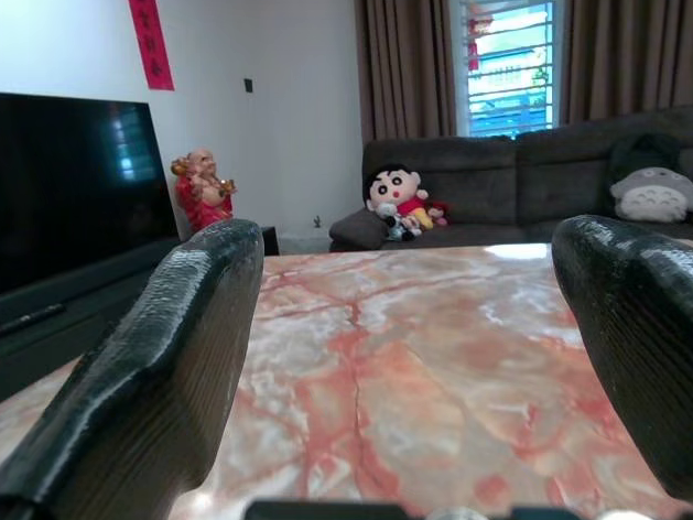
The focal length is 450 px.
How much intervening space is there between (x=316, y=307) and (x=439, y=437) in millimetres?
332

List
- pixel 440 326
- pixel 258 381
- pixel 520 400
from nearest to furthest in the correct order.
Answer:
pixel 520 400 < pixel 258 381 < pixel 440 326

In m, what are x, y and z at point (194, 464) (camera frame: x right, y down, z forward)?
(-0.024, 0.032, 0.071)

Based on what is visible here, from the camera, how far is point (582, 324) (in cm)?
9.3

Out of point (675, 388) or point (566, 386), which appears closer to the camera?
point (675, 388)

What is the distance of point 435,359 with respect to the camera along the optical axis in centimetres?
47.1

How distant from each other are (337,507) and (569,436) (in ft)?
1.148

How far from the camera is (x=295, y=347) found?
0.537m

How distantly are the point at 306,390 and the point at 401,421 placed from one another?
0.107 m

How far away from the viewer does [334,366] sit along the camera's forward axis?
0.482 m

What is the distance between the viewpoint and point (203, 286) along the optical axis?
0.068 meters

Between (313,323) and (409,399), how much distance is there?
0.736 ft

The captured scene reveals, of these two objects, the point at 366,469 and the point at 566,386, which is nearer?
the point at 366,469

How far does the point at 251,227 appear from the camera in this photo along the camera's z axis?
9.5 centimetres

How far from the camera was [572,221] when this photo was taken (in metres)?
0.099

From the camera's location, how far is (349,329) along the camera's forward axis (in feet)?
1.861

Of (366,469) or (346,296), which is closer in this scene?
(366,469)

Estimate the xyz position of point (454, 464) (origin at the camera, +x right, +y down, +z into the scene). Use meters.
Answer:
(0.078, 0.148, 0.325)

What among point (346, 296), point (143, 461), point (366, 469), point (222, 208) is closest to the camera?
point (143, 461)

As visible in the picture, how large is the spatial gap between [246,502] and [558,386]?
11.04 inches

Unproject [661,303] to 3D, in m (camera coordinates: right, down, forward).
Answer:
(0.046, 0.006, 0.066)

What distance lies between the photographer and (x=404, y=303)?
631 mm

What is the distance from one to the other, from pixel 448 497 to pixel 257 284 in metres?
0.265
